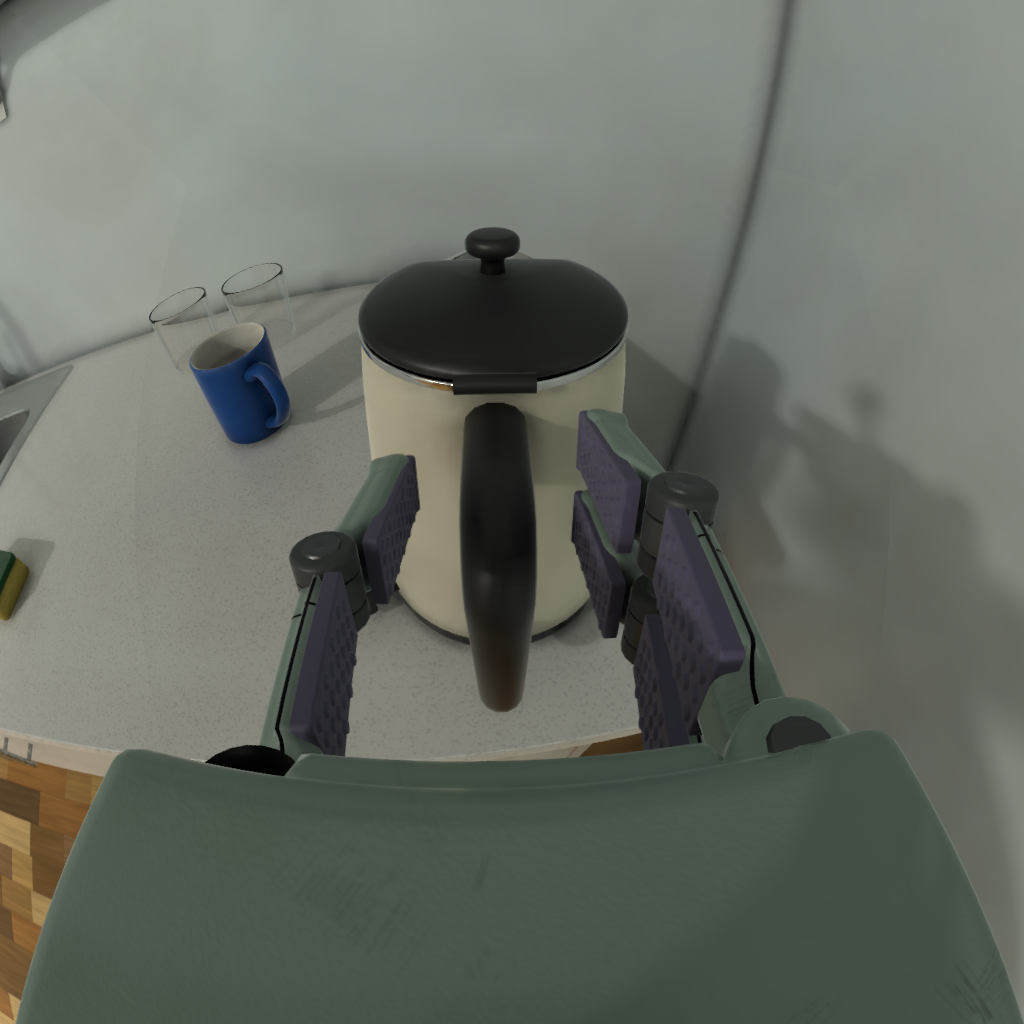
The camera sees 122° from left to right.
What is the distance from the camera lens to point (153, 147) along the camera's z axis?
37.1 centimetres

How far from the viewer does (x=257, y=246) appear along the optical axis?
21.13 inches

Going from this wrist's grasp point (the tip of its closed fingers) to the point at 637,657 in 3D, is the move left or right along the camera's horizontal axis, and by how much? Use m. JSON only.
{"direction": "right", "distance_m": 0.032}

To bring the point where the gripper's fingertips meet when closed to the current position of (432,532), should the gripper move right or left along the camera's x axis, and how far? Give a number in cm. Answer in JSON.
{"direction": "left", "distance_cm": 3.4}

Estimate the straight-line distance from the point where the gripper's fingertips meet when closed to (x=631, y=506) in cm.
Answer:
4.4

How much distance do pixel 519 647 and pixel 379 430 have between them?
111 mm

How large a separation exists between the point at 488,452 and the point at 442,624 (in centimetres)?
17.3

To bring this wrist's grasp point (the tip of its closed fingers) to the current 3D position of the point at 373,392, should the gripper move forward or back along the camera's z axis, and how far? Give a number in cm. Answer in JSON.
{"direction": "forward", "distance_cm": 6.1}

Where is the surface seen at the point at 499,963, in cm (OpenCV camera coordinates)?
(-0.1, 3.0, 2.2)

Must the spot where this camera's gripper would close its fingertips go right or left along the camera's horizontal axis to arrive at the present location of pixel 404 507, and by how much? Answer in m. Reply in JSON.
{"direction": "left", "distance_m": 0.025}

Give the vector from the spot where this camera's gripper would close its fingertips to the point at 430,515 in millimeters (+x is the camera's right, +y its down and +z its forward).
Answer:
(-33, 3, 88)

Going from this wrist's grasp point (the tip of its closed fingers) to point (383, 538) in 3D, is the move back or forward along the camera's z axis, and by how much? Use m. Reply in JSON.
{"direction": "back", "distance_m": 0.027}

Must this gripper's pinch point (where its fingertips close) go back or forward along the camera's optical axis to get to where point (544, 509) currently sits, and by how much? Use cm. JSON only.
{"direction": "forward", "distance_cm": 8.2}

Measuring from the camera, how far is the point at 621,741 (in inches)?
42.80

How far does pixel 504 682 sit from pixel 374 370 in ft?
0.44

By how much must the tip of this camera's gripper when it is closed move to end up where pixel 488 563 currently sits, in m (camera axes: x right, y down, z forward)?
(-0.003, 0.016, 0.007)

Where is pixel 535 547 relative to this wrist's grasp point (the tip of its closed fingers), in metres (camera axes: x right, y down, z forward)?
(0.011, 0.012, 0.015)

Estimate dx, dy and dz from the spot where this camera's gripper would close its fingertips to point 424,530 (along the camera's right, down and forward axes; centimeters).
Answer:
(-3.8, 1.0, 9.8)

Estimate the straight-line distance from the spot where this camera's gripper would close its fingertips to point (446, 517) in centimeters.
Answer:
8.8

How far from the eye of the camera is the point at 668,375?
850 millimetres
